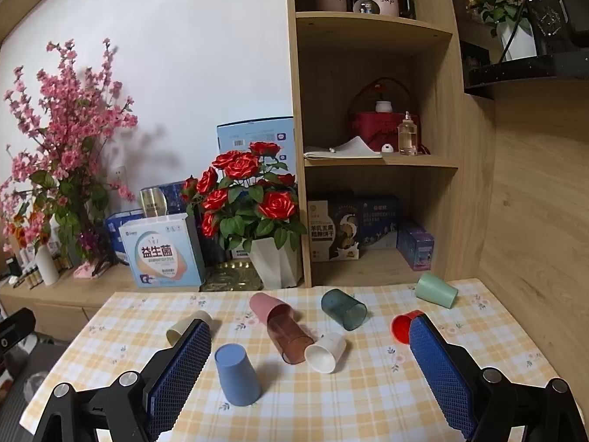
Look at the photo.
Which edge should a side-to-side scan start from, left or right, if the green cup at pixel (435,290) is meant to come ahead of the blue cup at pixel (237,374)?
[1] left
[2] right
Answer:
[2]
Would the green cup at pixel (435,290) mostly fit inside a crop of the image's left half?
[1] no
[2] yes
Answer:
[1]
After rotating the frame by 180°, which direction from the dark teal cup at pixel (344,309), left or right, would you look to find the blue cup at pixel (237,374)?
[1] left
[2] right
Answer:
[2]
In a 1x2 grid whose cells are indexed by increasing x, which cell contains the red cup at pixel (402,326), column 1 or column 0?
[1] column 0
[2] column 1
Answer:
[2]
